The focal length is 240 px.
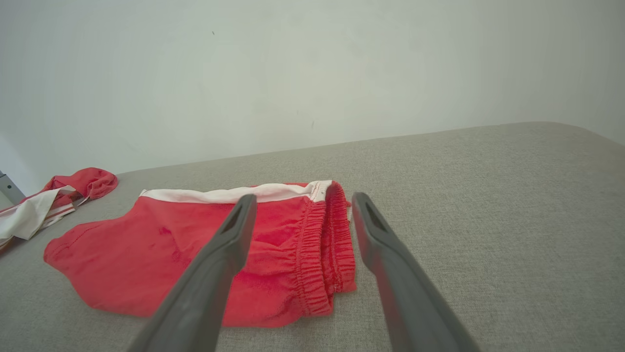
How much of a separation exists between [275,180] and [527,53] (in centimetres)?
56.8

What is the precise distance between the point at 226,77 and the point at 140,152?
0.400 m

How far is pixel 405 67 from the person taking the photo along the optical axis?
0.516 m

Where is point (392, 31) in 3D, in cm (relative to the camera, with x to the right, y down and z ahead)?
(15.9, -33.6, 48.7)

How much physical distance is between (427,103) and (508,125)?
0.588ft

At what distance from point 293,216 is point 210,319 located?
151 millimetres

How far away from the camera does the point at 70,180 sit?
456mm

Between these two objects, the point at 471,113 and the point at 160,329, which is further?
the point at 471,113

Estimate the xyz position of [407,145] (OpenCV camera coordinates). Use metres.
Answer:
(0.149, -0.077, 0.384)

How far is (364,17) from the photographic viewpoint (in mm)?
483

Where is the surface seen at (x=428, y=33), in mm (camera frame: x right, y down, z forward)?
(230, -328, 478)

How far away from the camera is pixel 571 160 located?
28.0 centimetres

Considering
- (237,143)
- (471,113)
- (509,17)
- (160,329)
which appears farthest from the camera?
(237,143)

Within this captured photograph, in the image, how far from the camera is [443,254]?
0.201 m

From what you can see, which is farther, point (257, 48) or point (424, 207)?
point (257, 48)

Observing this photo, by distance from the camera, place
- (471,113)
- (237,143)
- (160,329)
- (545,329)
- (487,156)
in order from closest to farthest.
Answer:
(160,329) < (545,329) < (487,156) < (471,113) < (237,143)

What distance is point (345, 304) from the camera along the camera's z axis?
18.4cm

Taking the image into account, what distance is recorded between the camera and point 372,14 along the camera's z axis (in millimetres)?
478

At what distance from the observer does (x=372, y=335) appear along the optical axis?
164mm

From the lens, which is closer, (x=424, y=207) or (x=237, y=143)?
(x=424, y=207)

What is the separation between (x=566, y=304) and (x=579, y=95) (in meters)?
0.594

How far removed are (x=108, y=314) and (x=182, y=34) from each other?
0.604 m

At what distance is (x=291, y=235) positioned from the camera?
19.9cm
